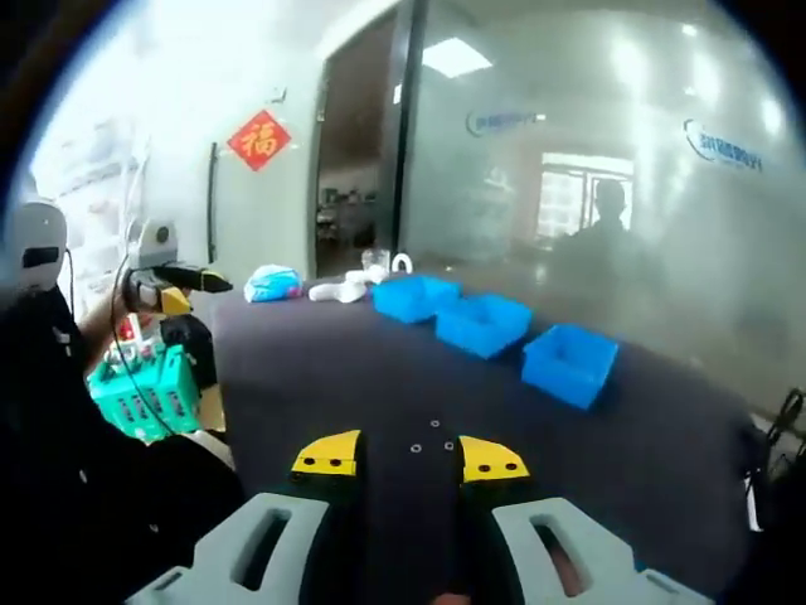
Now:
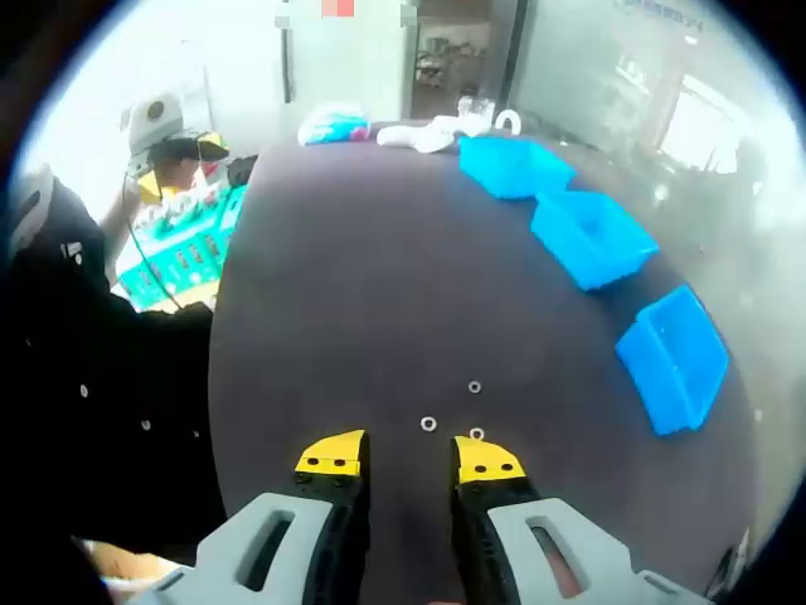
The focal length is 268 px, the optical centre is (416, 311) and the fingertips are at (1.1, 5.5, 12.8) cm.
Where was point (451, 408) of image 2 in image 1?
[425, 438]
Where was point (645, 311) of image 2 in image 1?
[528, 346]
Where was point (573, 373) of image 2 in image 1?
[495, 402]
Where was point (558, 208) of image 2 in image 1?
[455, 315]
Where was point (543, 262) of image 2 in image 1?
[452, 353]
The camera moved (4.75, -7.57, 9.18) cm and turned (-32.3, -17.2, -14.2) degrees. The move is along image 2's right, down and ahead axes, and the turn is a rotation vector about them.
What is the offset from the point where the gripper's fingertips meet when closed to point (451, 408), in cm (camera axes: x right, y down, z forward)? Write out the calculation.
Match in image 1: (425, 438)
Lens distortion: too large to triangulate
Depth ≈ 17.1 cm
Right of the camera ≈ 2.4 cm
Down from the camera ≈ 6.5 cm
From the fingertips = (right, down, depth) - fingertips = (2.4, 6.5, 17.1) - (1.1, 5.5, 12.8) = (1.3, 1.0, 4.3) cm
Between the fingers? no
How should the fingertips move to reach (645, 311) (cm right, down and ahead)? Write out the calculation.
Match in image 1: (528, 346)
Lens distortion: too large to triangulate
Depth ≈ 17.3 cm
Right of the camera ≈ 20.4 cm
Down from the camera ≈ 0.0 cm
From the fingertips = (right, down, depth) - fingertips = (20.4, 0.0, 17.3) - (1.1, 5.5, 12.8) = (19.3, -5.5, 4.5) cm
Between the fingers? no
